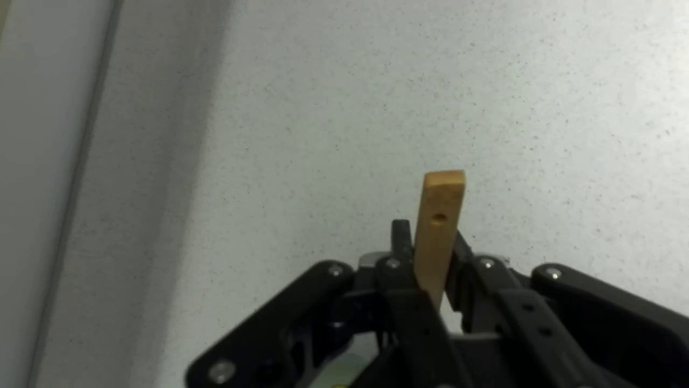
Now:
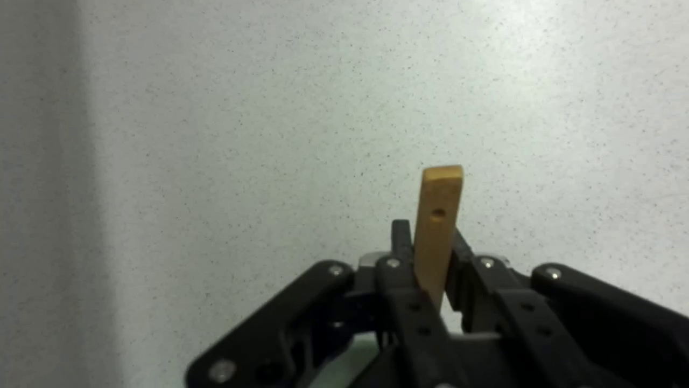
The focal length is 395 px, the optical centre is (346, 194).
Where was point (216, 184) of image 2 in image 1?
[293, 194]
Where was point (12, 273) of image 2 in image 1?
[104, 215]
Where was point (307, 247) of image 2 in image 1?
hidden
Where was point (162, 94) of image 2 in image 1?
[274, 91]
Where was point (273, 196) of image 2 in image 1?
[340, 226]
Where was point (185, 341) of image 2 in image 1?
[220, 327]
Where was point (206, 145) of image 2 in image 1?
[297, 153]
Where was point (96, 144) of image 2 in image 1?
[206, 118]
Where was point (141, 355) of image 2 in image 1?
[182, 323]
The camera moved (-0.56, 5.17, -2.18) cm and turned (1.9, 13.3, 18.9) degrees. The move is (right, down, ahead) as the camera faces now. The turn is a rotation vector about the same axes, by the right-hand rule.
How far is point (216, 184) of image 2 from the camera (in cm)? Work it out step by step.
Match in image 1: (293, 194)
Lens distortion: small
With the camera's turn undone = (293, 194) rotated by (-1.9, -13.3, -18.9) degrees = (202, 241)
Parallax in y = 241 − 184 = 57 px
Pixels from centre = 241 − 194 = 47 px
Depth = (focal length × move down − pixels from centre × move ahead) / parallax = (395 × 5.17 − 47 × (-2.18)) / 57 = (2042.15 − (-102.46)) / 57 = 2144.61 / 57 = 37.6 cm
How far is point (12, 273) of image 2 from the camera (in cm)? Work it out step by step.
Match in image 1: (104, 215)
Lens distortion: small
With the camera's turn undone = (104, 215) rotated by (-1.9, -13.3, -18.9) degrees = (-18, 343)
Parallax in y = 343 − 273 = 70 px
Pixels from centre = 343 − 194 = 149 px
Depth = (focal length × move down − pixels from centre × move ahead) / parallax = (395 × 5.17 − 149 × (-2.18)) / 70 = (2042.15 − (-324.82)) / 70 = 2366.97 / 70 = 33.8 cm
